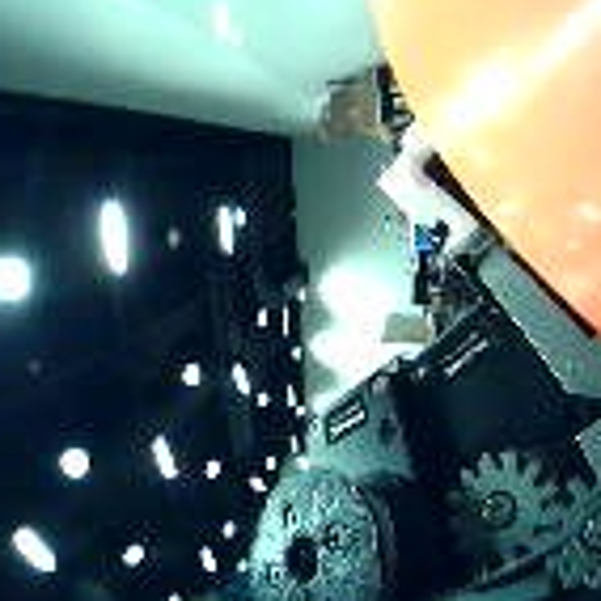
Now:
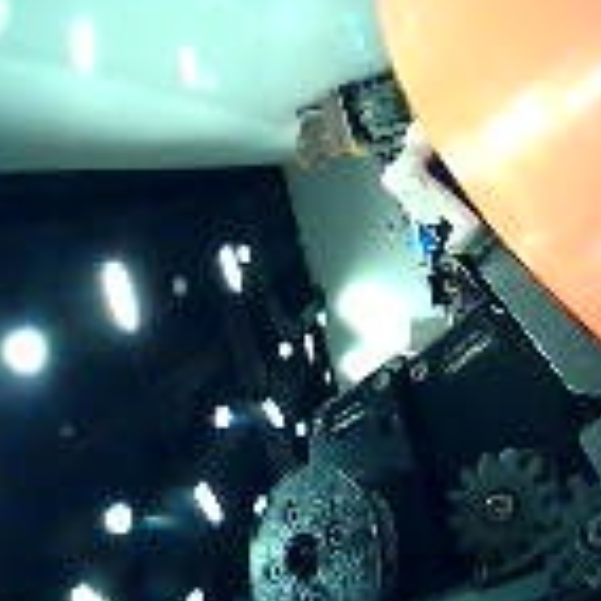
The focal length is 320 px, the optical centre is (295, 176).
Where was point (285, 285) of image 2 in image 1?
[273, 256]
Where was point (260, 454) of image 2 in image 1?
[223, 420]
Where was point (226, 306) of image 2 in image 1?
[210, 267]
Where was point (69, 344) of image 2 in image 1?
[55, 280]
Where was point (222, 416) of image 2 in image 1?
[191, 376]
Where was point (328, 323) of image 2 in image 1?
[306, 299]
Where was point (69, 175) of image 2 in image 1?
[82, 108]
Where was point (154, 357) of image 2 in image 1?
[134, 306]
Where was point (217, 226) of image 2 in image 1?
[221, 185]
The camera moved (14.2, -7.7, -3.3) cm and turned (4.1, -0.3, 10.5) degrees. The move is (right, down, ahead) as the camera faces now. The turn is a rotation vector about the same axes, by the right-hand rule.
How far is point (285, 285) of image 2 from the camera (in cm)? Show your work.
Match in image 1: (273, 256)
Lens distortion: small
Corrected for the turn = (273, 256) rotated by (-4.1, 0.3, -10.5) degrees = (292, 283)
Disparity in x = 292 - 285 = 7 px, too small to triangulate
Estimated depth: about 593.8 cm
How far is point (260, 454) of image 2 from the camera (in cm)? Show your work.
Match in image 1: (223, 420)
Lens distortion: too large to triangulate
Estimated depth: about 386.7 cm
